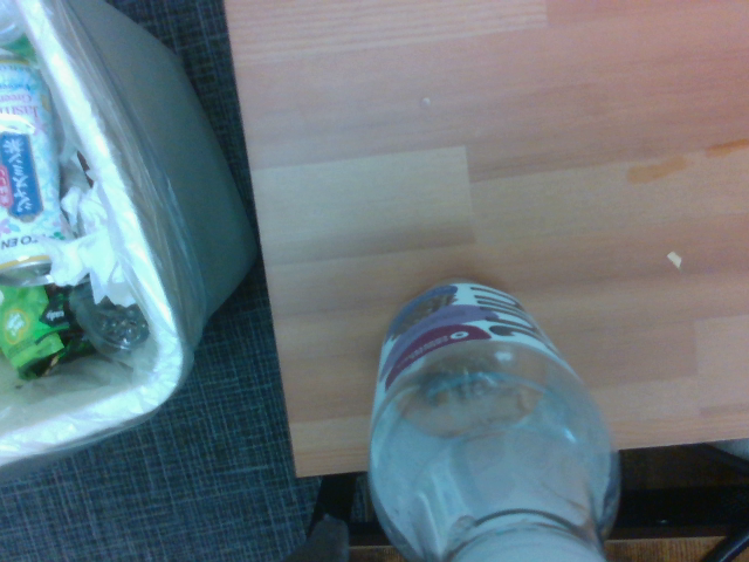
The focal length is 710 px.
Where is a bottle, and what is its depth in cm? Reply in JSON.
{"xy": [495, 463], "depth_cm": 16.1}
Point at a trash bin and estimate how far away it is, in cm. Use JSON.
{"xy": [123, 96], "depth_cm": 43.9}
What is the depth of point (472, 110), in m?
0.300
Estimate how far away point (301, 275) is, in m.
0.311
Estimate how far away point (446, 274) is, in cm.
30.9
